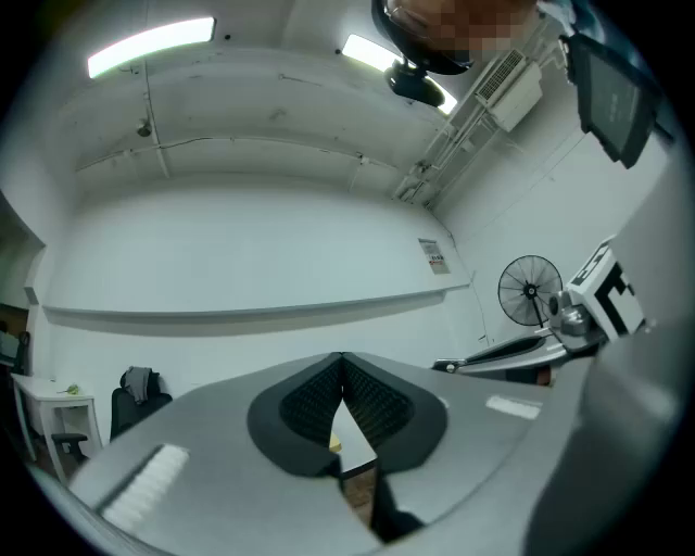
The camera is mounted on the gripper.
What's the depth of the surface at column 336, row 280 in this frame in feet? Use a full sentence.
In this image, the depth of the surface at column 336, row 280 is roughly 4.6ft.
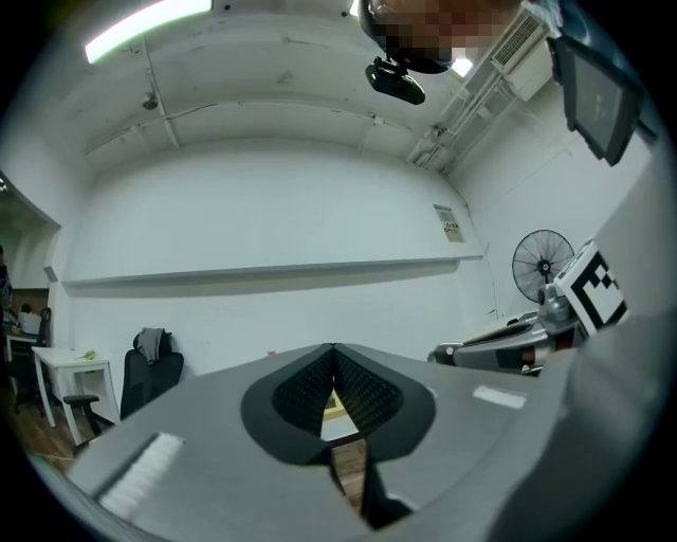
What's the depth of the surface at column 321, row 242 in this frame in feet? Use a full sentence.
In this image, the depth of the surface at column 321, row 242 is roughly 4.1ft.
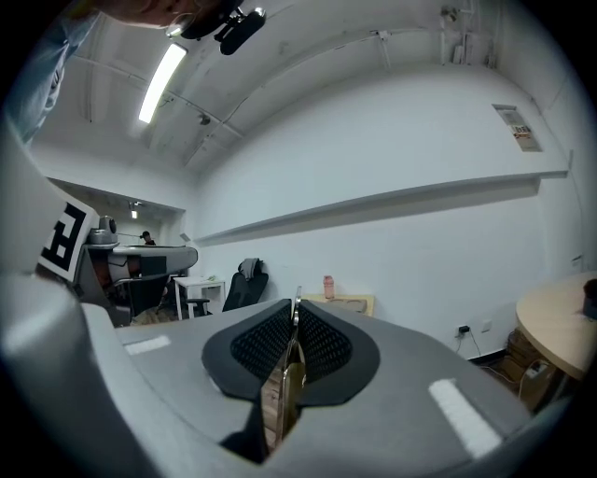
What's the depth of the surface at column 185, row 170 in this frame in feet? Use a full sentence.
In this image, the depth of the surface at column 185, row 170 is roughly 9.0ft.
